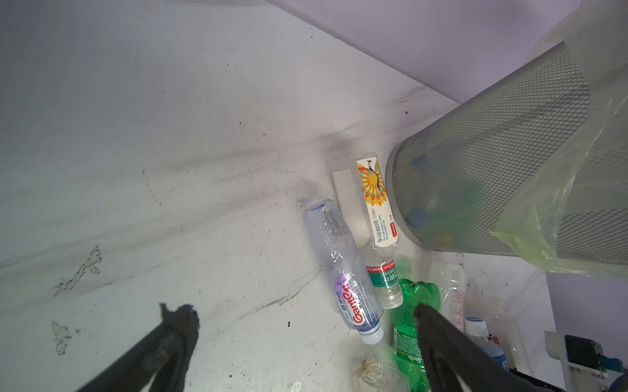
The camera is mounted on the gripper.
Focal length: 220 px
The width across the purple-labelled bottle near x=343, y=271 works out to 51 mm.
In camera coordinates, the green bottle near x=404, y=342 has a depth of 310 mm.
